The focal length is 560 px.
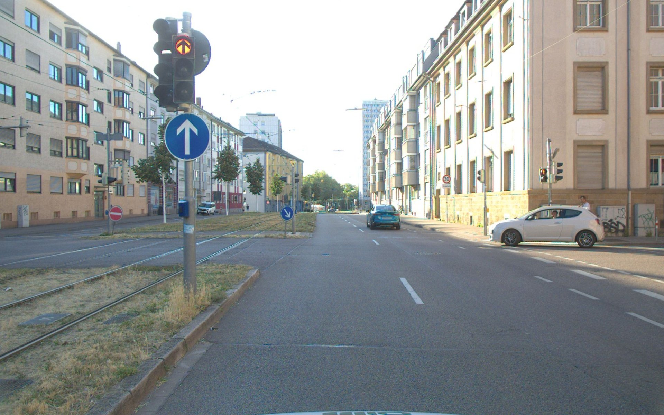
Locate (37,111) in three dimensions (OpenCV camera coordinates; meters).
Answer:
(-21.63, -6.34, 40.22)

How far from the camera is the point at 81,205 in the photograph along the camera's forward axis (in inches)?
1852

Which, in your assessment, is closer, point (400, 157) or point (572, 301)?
point (572, 301)

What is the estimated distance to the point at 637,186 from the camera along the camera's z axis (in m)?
25.2

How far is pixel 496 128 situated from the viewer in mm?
29890

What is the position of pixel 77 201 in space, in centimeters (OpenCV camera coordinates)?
(-2159, -19, 4635)

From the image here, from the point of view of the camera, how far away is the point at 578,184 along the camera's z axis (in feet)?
83.1

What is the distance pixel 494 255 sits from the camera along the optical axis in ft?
54.4

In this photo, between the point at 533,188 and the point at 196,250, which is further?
the point at 533,188

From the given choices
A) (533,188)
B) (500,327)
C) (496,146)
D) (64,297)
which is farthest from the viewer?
(496,146)

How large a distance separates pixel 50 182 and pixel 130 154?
17049 millimetres

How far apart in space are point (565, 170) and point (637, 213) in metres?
3.61

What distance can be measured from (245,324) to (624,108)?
2374 centimetres

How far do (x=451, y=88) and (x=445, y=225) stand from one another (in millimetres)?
10685

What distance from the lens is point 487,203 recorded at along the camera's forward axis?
3134cm

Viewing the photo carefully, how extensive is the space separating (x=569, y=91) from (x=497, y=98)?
481 cm

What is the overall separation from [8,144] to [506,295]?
3691 cm

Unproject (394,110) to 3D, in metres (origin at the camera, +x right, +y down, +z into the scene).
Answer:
(6.51, -10.17, 63.37)

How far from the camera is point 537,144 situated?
25.2m

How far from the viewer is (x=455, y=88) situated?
126ft

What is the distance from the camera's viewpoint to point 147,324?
646cm

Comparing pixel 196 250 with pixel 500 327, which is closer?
pixel 500 327

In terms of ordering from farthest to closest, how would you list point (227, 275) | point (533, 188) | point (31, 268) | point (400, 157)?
point (400, 157), point (533, 188), point (31, 268), point (227, 275)
